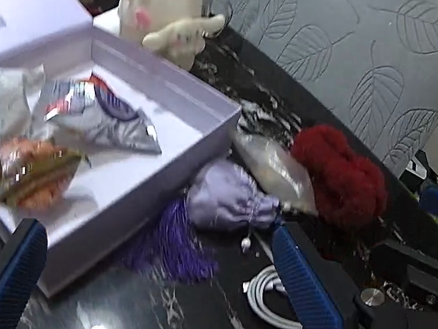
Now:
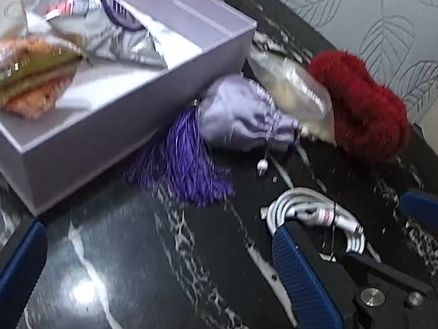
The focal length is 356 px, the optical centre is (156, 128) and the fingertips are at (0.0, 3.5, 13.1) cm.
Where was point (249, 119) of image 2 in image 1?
[232, 205]
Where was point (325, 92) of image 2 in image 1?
[304, 172]
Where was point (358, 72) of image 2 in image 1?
[337, 148]
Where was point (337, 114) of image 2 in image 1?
[316, 189]
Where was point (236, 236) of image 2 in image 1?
[220, 308]
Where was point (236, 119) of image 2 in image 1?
[221, 205]
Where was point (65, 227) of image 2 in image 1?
[74, 306]
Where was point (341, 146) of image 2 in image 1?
[322, 215]
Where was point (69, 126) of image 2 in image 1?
[72, 228]
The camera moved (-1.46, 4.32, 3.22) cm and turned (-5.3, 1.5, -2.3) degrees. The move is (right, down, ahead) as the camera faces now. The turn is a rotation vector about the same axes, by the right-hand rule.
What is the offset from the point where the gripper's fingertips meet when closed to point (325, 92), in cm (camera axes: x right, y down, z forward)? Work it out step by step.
Same point in image 1: (304, 172)
Lens distortion: too large to triangulate
Estimated depth ≈ 25.2 cm
Right of the camera ≈ 13.1 cm
Down from the camera ≈ -2.7 cm
From the fingertips = (right, down, depth) − fingertips = (13.1, -2.7, 25.2) − (0.0, 3.5, 13.1) = (13.1, -6.2, 12.1) cm
Is that point where the fingertips would close? no
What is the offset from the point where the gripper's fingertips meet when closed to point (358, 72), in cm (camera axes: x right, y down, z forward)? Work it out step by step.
Same point in image 1: (337, 148)
Lens distortion: too large to triangulate
Estimated depth ≈ 25.6 cm
Right of the camera ≈ 16.6 cm
Down from the camera ≈ -4.6 cm
From the fingertips = (right, down, depth) − fingertips = (16.6, -4.6, 25.6) − (0.0, 3.5, 13.1) = (16.6, -8.1, 12.5) cm
Is that point where the fingertips would close? no
